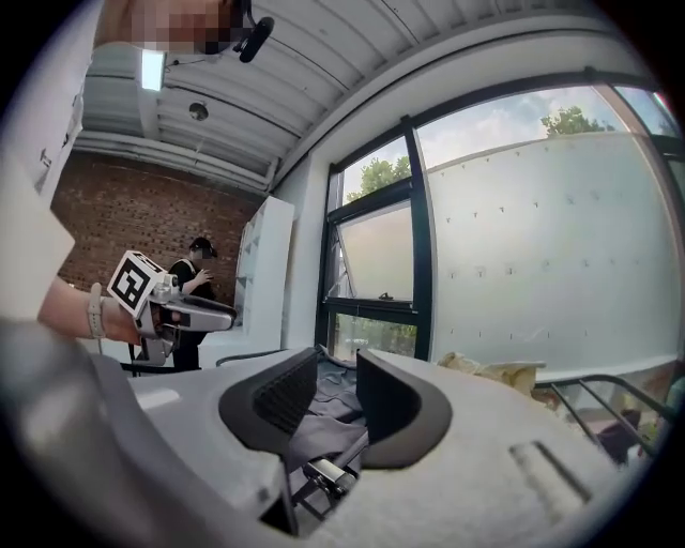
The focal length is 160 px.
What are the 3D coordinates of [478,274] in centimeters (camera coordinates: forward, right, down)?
(66.3, 70.2, 1.9)

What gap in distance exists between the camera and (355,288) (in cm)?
136.1

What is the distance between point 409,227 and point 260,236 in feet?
3.500

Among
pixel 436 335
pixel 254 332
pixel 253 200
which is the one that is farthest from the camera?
pixel 253 200

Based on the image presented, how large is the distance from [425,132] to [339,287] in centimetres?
149.3

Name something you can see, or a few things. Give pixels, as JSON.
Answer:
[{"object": "metal rack joint", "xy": [320, 473]}]

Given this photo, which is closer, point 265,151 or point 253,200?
point 265,151

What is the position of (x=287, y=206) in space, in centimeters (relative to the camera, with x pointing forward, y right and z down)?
(127.9, -43.5, -54.7)

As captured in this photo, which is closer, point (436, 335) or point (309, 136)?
point (436, 335)

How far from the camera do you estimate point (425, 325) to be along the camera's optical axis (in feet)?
2.457

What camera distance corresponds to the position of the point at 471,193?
2.307 ft

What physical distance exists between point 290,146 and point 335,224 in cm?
120.1

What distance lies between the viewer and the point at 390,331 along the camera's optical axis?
1.046m

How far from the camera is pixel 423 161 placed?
0.904 meters

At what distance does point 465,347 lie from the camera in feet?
2.163

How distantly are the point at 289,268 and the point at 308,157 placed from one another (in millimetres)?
1194

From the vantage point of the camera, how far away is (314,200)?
1447 millimetres

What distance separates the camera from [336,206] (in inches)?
61.97
